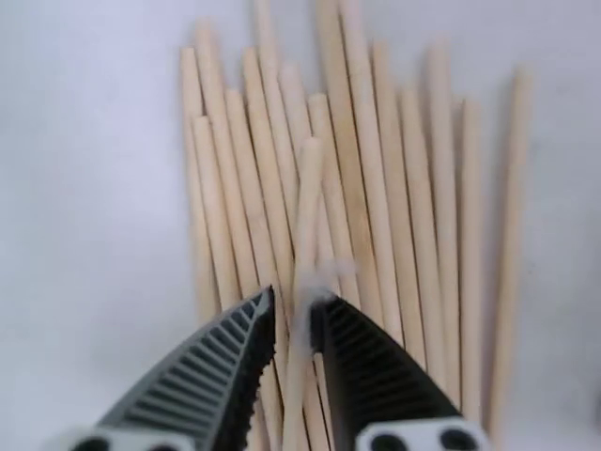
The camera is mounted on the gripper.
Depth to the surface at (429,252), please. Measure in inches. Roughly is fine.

It's about 5 in away.

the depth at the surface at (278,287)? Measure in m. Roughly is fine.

That's 0.12 m.

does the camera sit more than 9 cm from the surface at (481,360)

yes

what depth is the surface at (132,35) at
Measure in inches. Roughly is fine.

Somewhere near 4 in.

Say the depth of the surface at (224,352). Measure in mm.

100 mm from the camera.

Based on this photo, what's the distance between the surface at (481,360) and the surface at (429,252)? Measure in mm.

About 39 mm apart.

